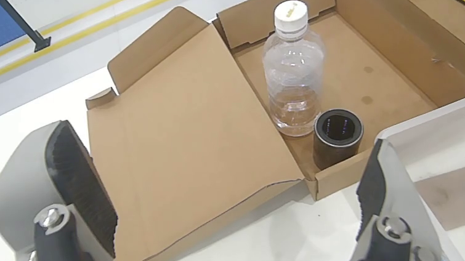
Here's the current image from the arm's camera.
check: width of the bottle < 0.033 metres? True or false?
False.
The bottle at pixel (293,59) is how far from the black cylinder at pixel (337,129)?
0.102 metres.
